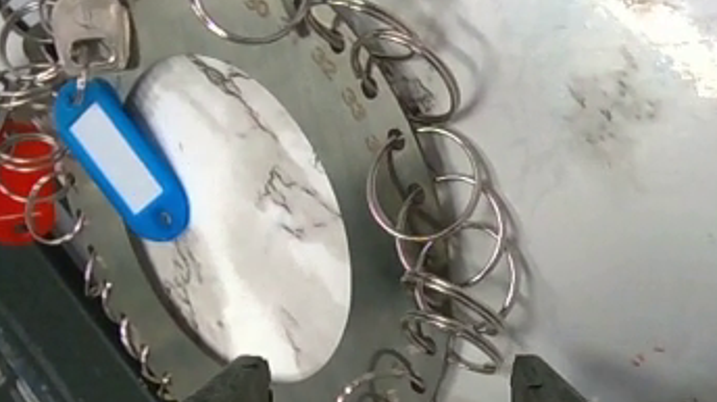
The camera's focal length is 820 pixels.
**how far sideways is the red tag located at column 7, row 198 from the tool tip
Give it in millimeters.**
The left/right displacement of the red tag located at column 7, row 198 relative to the tool tip is 121 mm left.

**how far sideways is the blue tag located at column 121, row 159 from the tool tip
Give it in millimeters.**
The left/right displacement of the blue tag located at column 121, row 159 relative to the tool tip is 73 mm left.

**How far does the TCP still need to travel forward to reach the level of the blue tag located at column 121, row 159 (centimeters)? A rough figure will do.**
For the fingertips to be even with the blue tag located at column 121, row 159, the arm must advance 8 cm.

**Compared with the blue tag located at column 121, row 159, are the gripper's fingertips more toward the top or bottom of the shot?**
The gripper's fingertips are nearer the bottom of the shot than the blue tag located at column 121, row 159.

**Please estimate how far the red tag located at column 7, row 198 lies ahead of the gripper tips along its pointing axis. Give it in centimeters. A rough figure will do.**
The approach depth from the fingertips to the red tag located at column 7, row 198 is about 10 cm.

